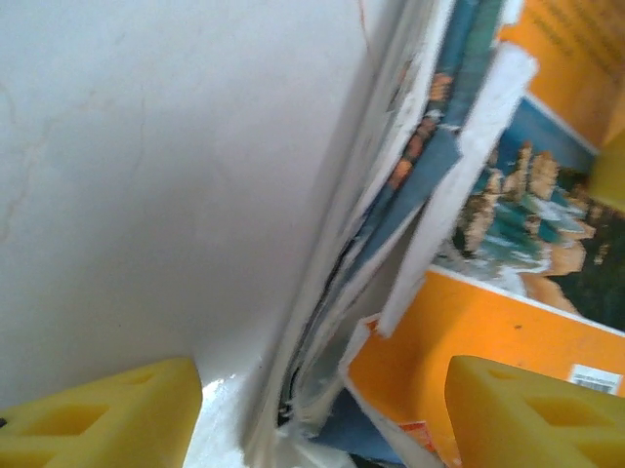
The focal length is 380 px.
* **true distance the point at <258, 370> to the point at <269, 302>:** 18 millimetres
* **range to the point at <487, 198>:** 102 millimetres
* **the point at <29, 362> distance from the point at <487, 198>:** 111 millimetres
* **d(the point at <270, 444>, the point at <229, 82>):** 86 millimetres
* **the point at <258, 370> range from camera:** 93 millimetres
